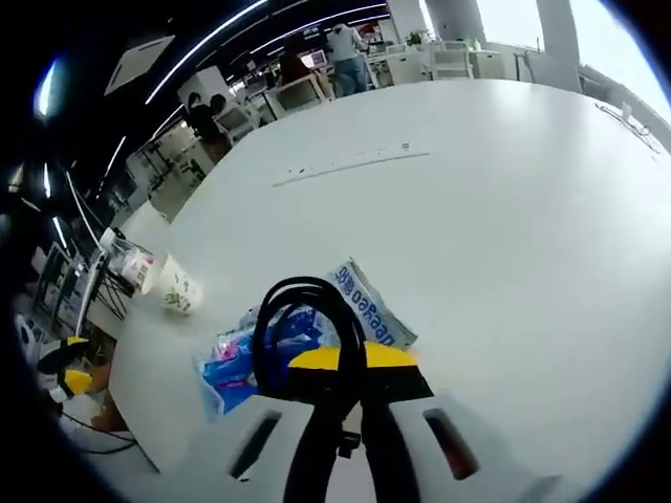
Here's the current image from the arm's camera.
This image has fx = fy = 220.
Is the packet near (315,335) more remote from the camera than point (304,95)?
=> no
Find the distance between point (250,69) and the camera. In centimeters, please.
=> Maybe 227.9 centimeters.
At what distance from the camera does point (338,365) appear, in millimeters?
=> 83 millimeters or so.
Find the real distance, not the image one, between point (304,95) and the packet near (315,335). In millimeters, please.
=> Around 2077 millimeters.
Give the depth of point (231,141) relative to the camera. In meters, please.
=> Looks like 2.431 meters.
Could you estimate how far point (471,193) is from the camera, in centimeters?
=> I'd say 24.8 centimeters.
